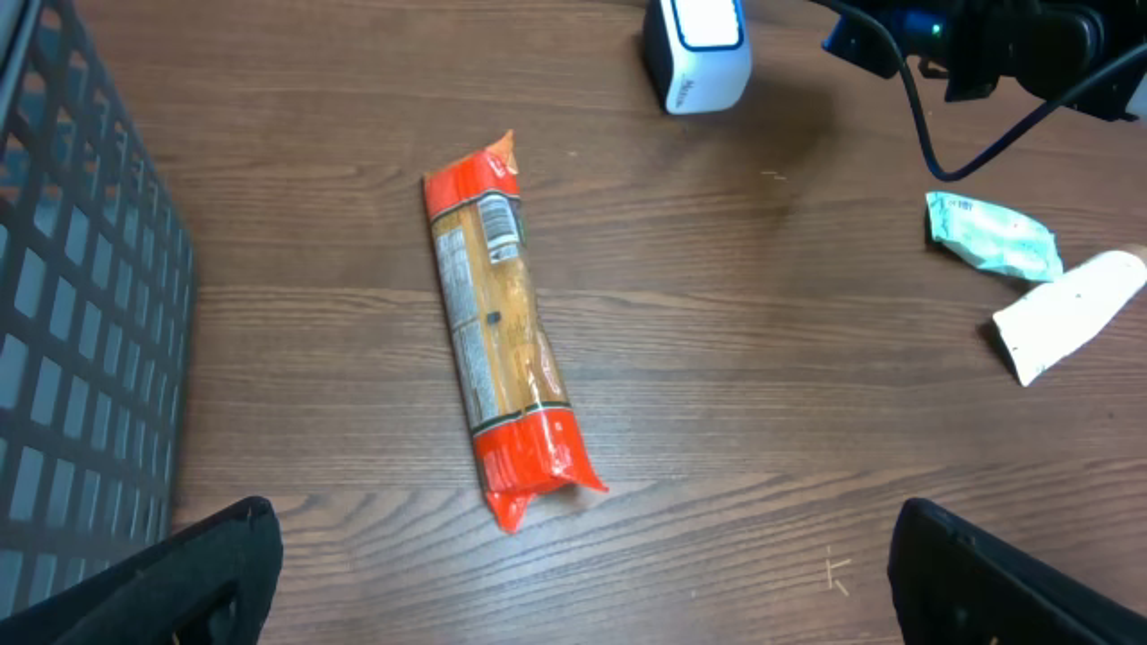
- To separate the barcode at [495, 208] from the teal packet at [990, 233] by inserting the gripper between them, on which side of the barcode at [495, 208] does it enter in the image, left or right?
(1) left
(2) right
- (2) right
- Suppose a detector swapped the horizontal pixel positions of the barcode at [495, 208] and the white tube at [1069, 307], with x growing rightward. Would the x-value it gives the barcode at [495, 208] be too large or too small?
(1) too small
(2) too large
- (2) too large
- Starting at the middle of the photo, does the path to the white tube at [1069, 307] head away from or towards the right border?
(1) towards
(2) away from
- (1) towards
